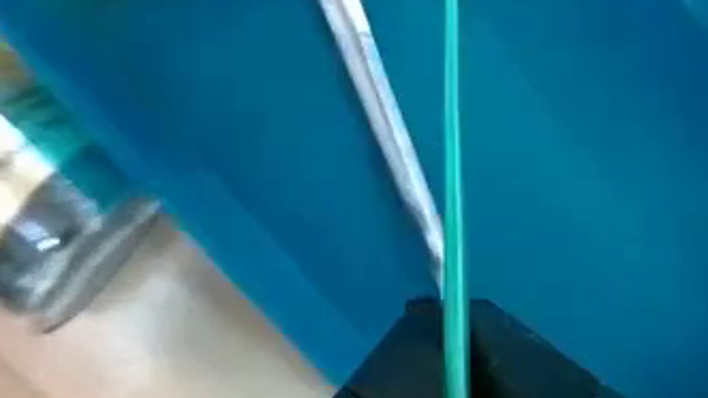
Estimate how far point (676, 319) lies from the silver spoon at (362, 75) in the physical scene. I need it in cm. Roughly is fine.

~14cm.

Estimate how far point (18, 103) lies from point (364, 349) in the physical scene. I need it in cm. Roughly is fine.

~12cm.

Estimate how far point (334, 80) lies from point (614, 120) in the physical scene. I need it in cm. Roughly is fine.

~10cm.

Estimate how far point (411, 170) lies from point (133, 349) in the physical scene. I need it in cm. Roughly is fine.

~11cm.

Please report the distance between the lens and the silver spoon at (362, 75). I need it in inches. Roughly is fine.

~9in.

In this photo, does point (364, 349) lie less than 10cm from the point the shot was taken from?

No.

